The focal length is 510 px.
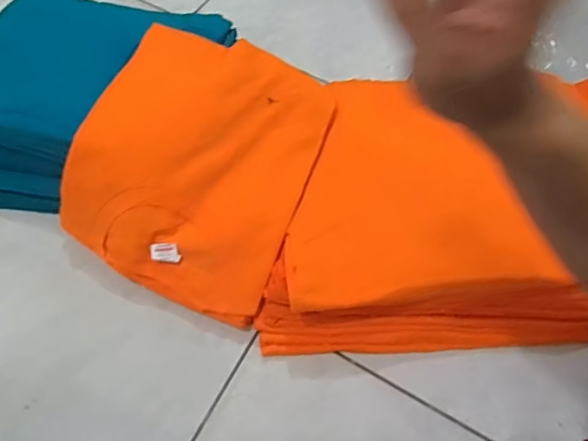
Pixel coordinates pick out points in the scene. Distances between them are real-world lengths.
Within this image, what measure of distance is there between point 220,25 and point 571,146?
0.545 meters

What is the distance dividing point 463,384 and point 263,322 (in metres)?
0.249

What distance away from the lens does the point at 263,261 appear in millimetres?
623

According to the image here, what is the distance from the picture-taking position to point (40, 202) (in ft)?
2.151

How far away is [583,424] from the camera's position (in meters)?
0.618

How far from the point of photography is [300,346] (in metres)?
0.615

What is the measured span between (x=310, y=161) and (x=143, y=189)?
20.6 centimetres

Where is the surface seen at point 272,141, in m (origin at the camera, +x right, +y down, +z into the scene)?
(-0.028, -0.098, 0.621)

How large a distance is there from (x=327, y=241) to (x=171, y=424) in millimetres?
271

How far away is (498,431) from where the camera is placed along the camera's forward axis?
607 millimetres

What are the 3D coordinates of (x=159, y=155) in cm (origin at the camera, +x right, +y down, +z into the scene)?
(-16.2, -7.8, 59.1)

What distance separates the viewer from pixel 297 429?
0.582m

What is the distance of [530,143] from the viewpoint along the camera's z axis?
10.68 inches

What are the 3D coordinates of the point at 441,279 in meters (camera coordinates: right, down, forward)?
(0.163, 0.065, 0.582)

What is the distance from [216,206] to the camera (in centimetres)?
61.1

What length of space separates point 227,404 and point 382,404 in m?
0.179

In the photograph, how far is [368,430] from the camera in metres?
0.591

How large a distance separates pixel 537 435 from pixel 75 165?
2.018 ft
